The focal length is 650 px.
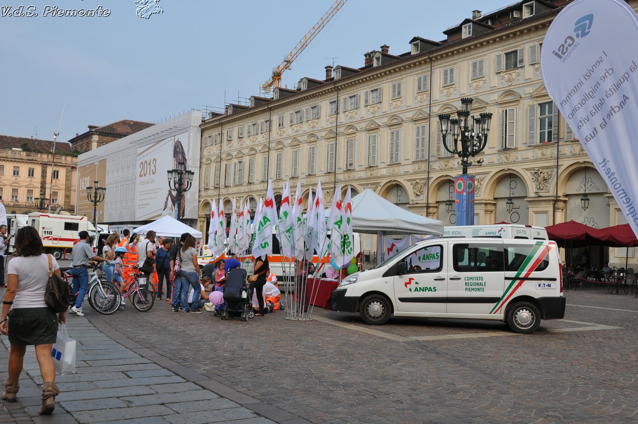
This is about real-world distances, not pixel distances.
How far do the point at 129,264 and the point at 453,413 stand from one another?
1187 cm

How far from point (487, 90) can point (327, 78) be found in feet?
65.2

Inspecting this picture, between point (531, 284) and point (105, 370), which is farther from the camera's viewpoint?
point (531, 284)

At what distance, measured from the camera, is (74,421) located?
552cm

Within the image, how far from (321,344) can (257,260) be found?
456cm

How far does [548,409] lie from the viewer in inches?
254

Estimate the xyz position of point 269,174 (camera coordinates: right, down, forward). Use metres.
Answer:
(-3.89, -2.96, 51.41)

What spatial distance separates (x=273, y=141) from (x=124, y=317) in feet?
129

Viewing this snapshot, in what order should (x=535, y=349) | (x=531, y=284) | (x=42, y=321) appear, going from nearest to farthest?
(x=42, y=321)
(x=535, y=349)
(x=531, y=284)

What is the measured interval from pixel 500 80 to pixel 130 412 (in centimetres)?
3174

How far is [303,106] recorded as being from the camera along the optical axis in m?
48.9

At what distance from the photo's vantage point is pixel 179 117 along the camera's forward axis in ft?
210

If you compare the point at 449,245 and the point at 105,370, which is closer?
the point at 105,370

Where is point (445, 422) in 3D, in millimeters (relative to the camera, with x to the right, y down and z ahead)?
(1149, 1898, 5872)

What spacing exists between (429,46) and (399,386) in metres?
35.2

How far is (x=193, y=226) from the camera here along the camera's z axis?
204 ft

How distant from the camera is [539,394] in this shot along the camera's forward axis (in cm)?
714

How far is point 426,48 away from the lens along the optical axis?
3981 cm

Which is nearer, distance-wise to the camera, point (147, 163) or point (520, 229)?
point (520, 229)

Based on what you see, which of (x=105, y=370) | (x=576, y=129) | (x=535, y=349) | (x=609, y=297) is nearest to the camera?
(x=576, y=129)

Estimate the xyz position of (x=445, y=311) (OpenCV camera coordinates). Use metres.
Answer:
(2.49, 1.96, 12.75)

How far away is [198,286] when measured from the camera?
1509cm

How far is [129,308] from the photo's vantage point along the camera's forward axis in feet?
50.2
